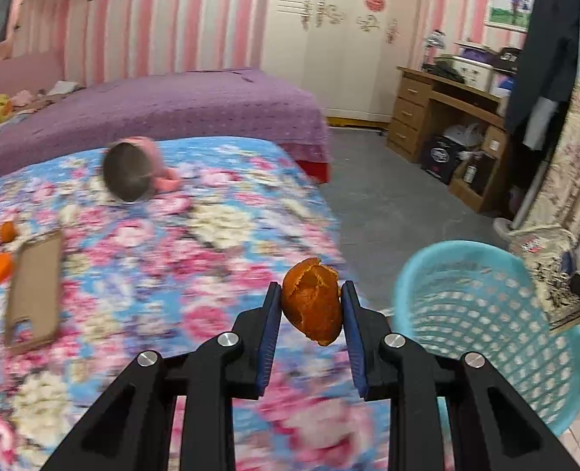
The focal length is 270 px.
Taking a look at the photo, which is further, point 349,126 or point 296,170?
point 349,126

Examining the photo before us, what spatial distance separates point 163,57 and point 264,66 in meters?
1.152

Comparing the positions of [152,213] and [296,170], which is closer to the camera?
[152,213]

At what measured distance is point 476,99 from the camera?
4.233 ft

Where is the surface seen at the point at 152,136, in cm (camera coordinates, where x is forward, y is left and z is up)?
(84.0, 50.9, 35.1)

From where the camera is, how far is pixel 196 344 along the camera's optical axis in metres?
0.160

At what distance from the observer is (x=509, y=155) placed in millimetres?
1133

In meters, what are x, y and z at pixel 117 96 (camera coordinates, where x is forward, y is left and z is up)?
(1.031, 0.903, 0.690)

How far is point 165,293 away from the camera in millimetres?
194

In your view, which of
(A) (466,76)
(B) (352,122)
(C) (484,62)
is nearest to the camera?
(C) (484,62)

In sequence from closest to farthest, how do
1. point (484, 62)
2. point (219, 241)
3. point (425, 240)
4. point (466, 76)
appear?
1. point (219, 241)
2. point (425, 240)
3. point (484, 62)
4. point (466, 76)

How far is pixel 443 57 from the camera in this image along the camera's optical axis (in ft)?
5.351

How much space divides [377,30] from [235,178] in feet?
8.653

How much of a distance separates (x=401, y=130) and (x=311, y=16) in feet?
4.246

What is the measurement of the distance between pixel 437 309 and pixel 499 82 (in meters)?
1.946

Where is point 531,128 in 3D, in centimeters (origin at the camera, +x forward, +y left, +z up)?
(83.4, -117.7, 52.1)

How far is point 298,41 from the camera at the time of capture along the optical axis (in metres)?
1.873

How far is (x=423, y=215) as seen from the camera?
129.6 centimetres

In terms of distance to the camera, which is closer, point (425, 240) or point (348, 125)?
point (425, 240)

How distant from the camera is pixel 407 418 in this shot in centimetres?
4.5

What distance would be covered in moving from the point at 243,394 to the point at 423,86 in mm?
2158

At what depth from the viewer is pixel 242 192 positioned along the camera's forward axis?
0.996 ft

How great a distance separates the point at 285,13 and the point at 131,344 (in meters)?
2.462
